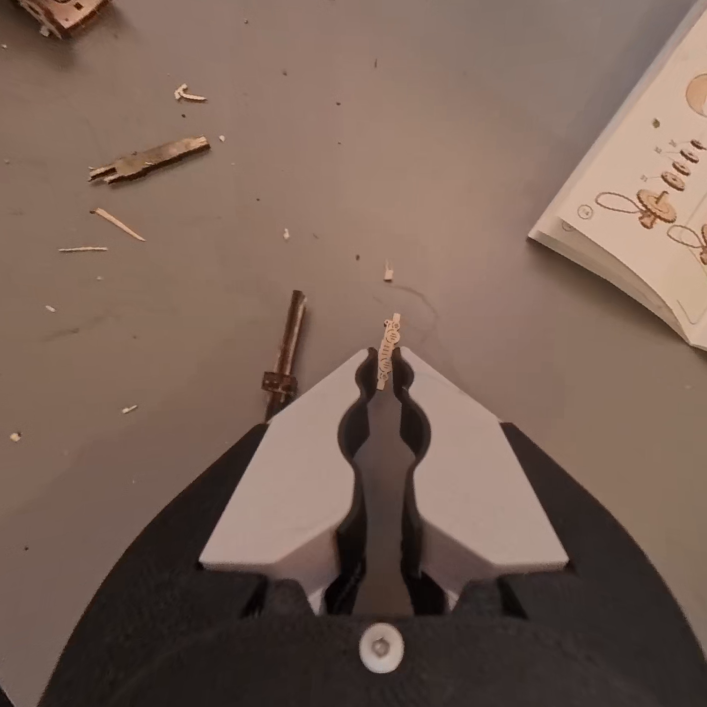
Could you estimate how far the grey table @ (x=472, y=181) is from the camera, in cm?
18.7
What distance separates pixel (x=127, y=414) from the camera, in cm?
17.0
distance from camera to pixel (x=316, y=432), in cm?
9.1
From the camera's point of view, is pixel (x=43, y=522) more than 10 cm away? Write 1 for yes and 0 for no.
1
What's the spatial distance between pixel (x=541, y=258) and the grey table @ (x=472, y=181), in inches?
2.0
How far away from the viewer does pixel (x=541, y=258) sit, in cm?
17.4
